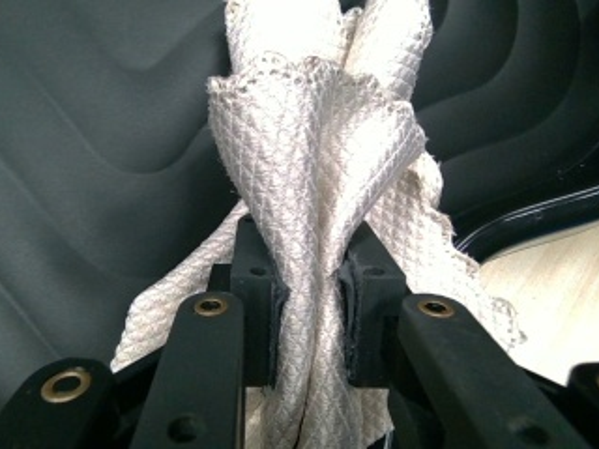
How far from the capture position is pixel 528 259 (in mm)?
247

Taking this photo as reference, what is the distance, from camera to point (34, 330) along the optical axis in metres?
0.165

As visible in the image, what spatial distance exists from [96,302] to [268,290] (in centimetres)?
12.6

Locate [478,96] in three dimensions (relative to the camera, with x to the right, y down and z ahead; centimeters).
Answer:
(8.5, -6.2, 20.3)

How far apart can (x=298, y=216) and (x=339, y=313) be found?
0.023 metres

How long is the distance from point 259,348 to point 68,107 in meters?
0.146

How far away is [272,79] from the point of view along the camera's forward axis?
79 mm

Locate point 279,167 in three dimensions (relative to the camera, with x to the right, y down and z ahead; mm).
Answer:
(-4, -11, 82)

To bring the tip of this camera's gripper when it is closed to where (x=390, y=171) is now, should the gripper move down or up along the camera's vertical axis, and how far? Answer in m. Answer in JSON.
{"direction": "up", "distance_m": 0.020}

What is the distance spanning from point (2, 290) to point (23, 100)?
0.270 feet

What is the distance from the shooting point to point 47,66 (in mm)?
163

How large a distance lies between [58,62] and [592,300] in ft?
0.978

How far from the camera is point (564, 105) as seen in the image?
21.2cm

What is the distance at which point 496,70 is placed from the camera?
0.203 meters

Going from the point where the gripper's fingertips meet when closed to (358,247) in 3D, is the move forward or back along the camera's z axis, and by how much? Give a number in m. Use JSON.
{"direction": "back", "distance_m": 0.023}

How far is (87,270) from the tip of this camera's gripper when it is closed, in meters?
0.109

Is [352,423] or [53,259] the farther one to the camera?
[53,259]

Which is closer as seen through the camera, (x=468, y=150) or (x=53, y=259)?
(x=53, y=259)

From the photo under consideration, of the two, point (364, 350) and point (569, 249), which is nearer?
point (364, 350)

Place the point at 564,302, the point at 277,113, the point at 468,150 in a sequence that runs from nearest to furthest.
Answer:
the point at 277,113, the point at 468,150, the point at 564,302

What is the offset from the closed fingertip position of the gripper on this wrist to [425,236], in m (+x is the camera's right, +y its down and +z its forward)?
(0.036, -0.004, 0.006)

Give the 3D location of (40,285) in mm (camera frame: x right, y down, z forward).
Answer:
(-112, 26, 165)

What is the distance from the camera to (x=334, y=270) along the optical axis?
9.0 centimetres

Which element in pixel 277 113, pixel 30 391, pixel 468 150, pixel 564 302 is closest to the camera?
pixel 30 391

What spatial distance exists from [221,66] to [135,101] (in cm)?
4.1

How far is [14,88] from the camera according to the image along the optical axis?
0.527 feet

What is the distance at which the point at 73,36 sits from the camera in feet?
0.536
